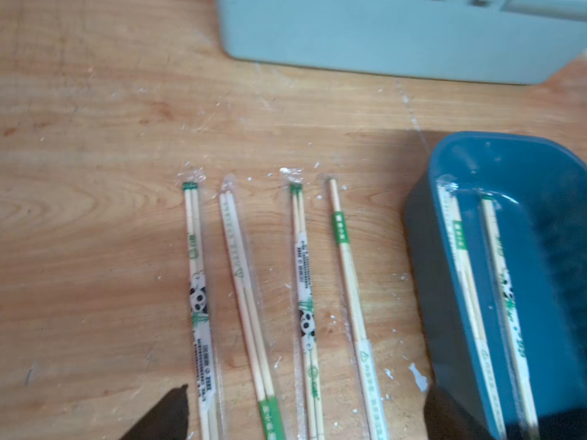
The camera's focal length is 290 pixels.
<question>Which side of the fingers is the chopsticks at (306,326) on, and how far over, in inches?</question>
<answer>0.1 inches right</answer>
<question>Please estimate how far the chopsticks at (306,326) lies ahead of the gripper tips along its pointing axis. Report lengths in inches.</question>
<answer>4.0 inches</answer>
